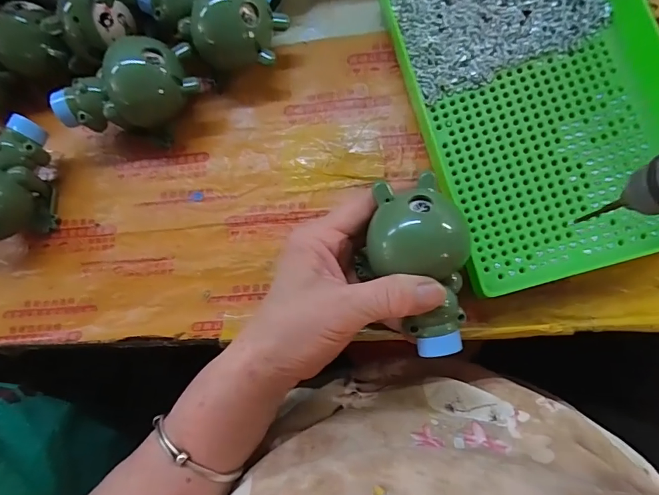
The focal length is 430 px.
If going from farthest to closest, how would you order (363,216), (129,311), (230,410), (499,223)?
(129,311) > (499,223) > (363,216) > (230,410)

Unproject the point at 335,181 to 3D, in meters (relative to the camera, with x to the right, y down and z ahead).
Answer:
(0.004, -0.048, 0.321)

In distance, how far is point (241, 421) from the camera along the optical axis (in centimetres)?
23.6

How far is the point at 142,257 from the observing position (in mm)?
325

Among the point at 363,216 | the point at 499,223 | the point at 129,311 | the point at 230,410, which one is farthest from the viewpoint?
the point at 129,311

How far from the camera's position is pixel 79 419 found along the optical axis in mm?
429

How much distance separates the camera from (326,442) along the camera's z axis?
26.7cm

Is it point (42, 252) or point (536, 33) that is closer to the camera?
point (536, 33)

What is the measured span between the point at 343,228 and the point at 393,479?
5.73 inches

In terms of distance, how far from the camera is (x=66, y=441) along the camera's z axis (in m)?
0.35

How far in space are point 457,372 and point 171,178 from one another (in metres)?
0.27

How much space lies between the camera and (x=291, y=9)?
13.80 inches

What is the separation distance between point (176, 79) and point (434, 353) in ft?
0.83

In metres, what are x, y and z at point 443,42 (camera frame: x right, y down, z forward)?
(0.079, -0.140, 0.312)

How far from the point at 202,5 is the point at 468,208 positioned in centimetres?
22.8

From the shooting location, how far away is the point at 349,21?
1.159 ft

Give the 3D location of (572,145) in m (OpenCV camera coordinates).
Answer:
(0.160, -0.066, 0.293)

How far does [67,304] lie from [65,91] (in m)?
0.16

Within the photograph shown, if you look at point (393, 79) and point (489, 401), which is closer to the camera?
point (489, 401)

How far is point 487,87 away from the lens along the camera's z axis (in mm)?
310

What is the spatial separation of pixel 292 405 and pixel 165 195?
0.19m

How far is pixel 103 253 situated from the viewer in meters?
0.33
